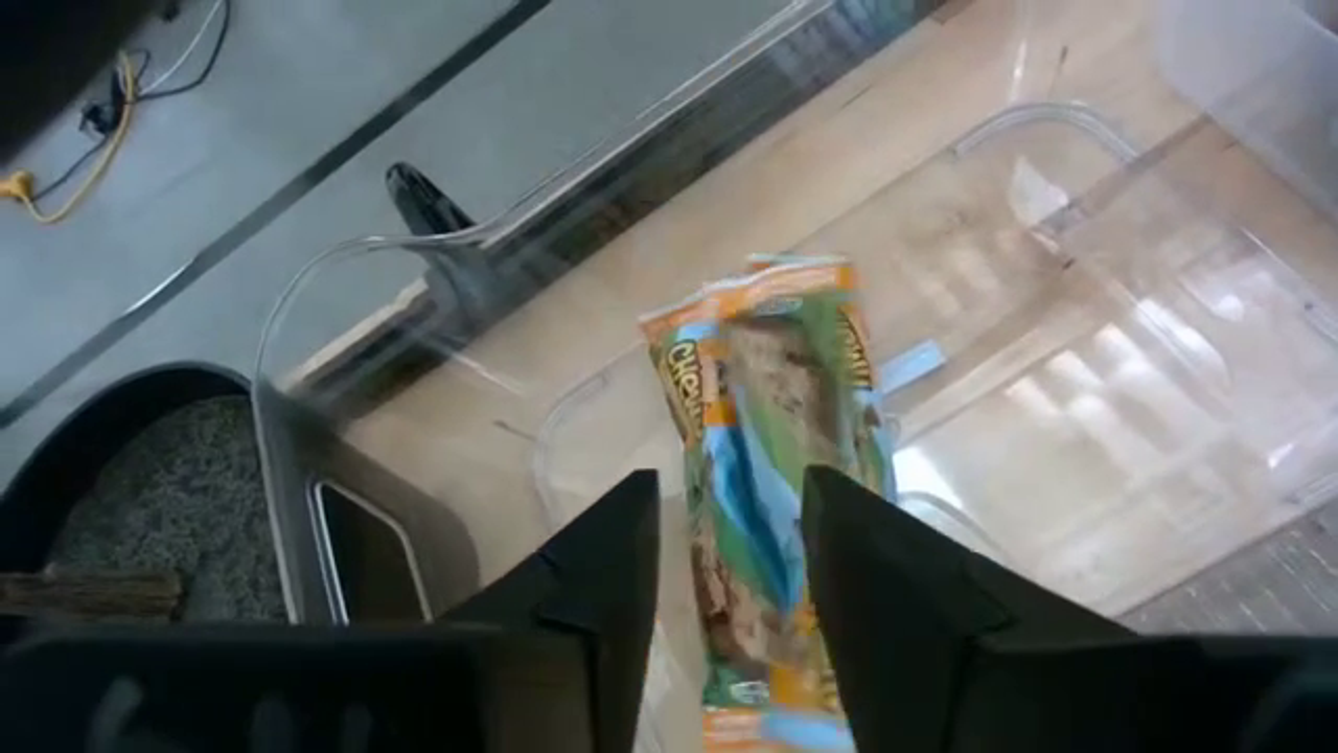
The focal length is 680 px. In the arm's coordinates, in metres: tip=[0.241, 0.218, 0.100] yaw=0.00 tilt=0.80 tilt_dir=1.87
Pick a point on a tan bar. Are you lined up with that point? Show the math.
Tan bar: at (764, 452)
Going straight down, the gripper lands at: (814, 583)
Error right in the picture ≈ -0.009 m
Error up in the picture ≈ 0.035 m
Picture right, in the arm's axes = (cos(yaw), sin(yaw)) = (cos(0.00), sin(0.00)) = (1.000, 0.000)
Picture up, in the arm's axes = (-sin(yaw), cos(yaw)) = (0.000, 1.000)
Move = error right · picture right + error up · picture up = -0.009 · (1.000, 0.000) + 0.035 · (0.000, 1.000) = (-0.009, 0.035) m
Target = tip + move = (0.241, 0.218) + (-0.009, 0.035) = (0.232, 0.253) m
Length of the move = √((-0.009)² + 0.035²) = 0.036 m
Lined up (within 0.02 m)? 0.036 ≥ 0.02, so no
